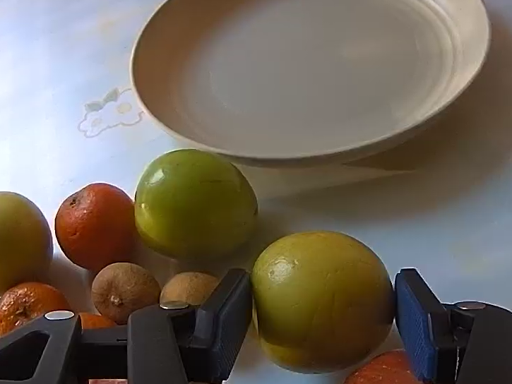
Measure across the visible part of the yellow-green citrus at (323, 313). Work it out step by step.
True size ≈ 3.9 cm
Edges: (318, 230), (327, 371)
Apparent size = √((327 - 318)² + (371 - 230)²) = 141 px
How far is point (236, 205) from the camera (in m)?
0.202
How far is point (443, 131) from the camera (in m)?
0.252
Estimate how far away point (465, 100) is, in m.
0.264
